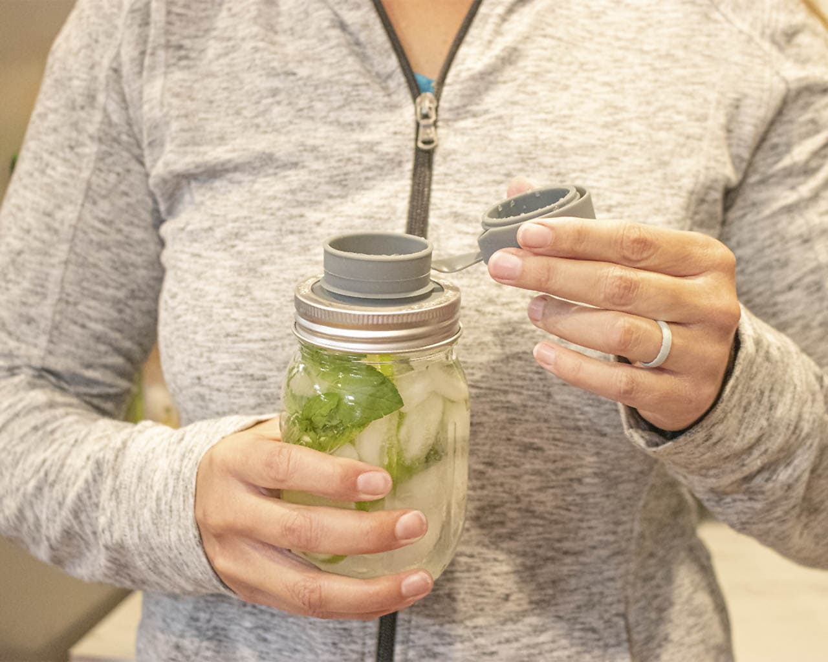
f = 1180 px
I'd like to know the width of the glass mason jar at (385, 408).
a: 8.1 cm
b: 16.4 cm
a
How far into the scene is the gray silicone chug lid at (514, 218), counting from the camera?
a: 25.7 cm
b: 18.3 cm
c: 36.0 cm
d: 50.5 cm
d
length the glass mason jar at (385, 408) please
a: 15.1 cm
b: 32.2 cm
a
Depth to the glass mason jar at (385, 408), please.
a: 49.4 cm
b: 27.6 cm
a
